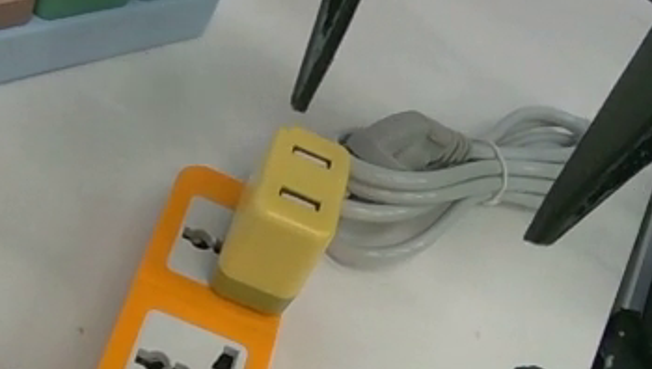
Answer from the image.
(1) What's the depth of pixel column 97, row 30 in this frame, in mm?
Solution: approximately 319 mm
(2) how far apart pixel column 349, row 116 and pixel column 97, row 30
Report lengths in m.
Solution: approximately 0.122 m
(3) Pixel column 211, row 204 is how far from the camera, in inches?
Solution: approximately 10.8 in
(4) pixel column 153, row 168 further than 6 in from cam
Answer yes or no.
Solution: yes
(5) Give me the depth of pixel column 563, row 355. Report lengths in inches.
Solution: approximately 13.7 in
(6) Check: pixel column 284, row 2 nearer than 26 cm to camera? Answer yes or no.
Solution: no
